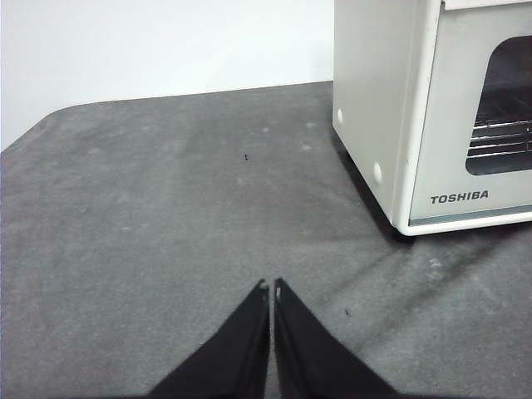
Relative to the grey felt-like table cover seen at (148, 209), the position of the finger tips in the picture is lower.
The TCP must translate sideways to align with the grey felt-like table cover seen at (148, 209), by 12 centimeters to the left.
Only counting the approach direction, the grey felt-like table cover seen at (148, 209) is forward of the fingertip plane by 23 centimeters.
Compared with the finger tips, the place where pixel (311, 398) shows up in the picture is lower.
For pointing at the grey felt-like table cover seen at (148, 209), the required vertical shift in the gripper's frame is down.
